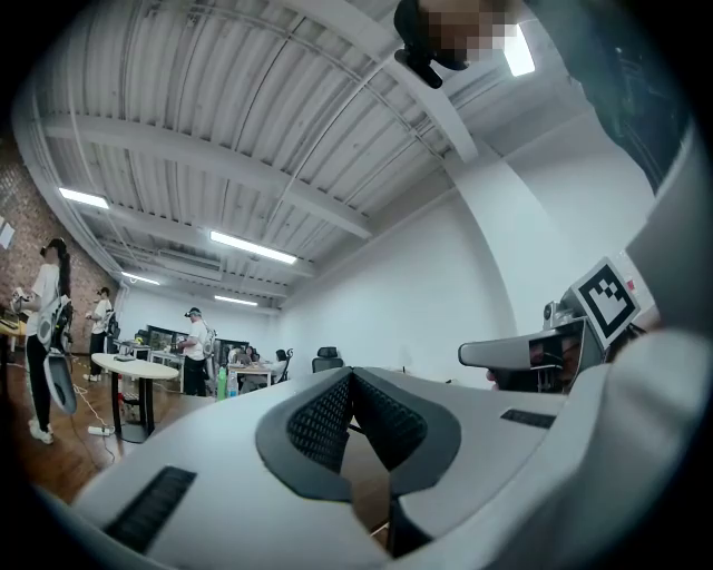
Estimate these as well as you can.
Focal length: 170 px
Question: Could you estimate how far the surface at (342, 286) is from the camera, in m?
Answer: 2.999 metres.

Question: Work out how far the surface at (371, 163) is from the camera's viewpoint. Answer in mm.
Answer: 1749 millimetres.

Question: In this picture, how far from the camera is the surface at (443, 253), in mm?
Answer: 1724 millimetres.

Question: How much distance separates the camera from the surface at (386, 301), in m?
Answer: 2.209 metres.

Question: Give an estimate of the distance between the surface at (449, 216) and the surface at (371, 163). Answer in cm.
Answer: 112.2 centimetres.

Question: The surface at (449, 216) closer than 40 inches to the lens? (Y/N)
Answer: N.

